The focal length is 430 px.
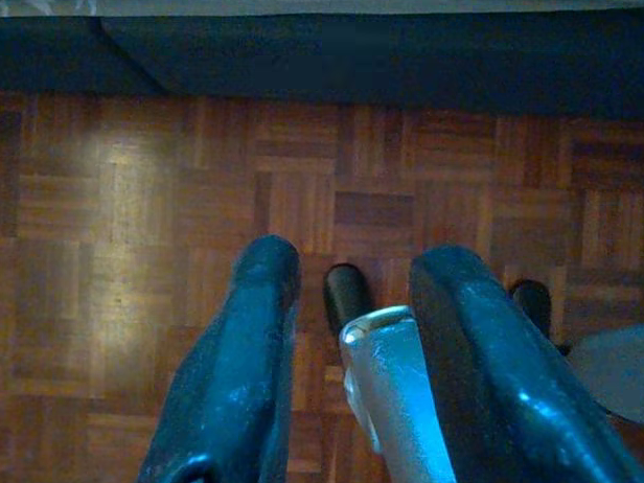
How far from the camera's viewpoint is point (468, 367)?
0.066 m

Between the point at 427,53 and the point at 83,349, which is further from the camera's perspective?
the point at 83,349

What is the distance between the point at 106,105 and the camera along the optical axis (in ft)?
2.223

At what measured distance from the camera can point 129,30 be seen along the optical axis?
450mm

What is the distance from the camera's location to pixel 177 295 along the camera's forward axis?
0.686 meters

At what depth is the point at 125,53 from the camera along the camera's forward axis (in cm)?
49.9

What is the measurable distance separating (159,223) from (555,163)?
25.21 inches

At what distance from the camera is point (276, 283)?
0.246 feet

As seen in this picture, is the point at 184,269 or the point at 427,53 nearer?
the point at 427,53

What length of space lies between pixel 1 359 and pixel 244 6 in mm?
679

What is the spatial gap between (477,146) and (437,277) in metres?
0.643

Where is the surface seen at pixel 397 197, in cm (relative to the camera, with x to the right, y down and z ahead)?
(12.1, -7.0, 67.2)

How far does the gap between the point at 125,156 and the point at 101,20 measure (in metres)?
0.278

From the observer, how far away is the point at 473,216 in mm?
671

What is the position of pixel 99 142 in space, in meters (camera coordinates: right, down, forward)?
(-0.358, -0.159, 0.683)

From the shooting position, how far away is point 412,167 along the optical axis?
67.0 cm

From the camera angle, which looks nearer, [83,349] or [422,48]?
[422,48]

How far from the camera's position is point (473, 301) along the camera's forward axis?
72 mm

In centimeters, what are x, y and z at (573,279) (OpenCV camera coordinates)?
(40.3, 6.1, 67.0)

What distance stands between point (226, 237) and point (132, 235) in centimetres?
15.3

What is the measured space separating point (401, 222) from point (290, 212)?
0.585 feet
